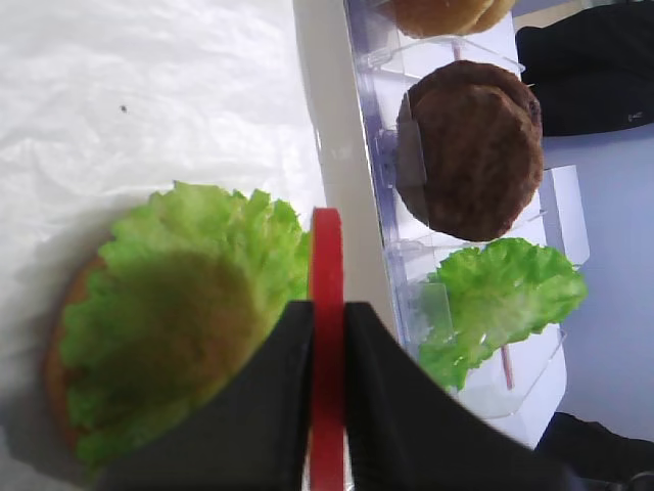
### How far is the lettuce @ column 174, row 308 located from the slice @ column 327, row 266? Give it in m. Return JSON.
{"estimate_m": 0.074}

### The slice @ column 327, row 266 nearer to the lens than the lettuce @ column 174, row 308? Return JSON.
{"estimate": true}

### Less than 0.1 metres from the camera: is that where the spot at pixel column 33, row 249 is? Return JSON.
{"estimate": false}

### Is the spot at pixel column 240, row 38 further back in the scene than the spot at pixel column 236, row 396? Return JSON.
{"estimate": true}

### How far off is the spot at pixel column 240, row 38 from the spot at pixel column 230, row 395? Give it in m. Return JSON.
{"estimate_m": 0.192}

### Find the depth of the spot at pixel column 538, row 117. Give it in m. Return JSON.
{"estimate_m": 0.283}

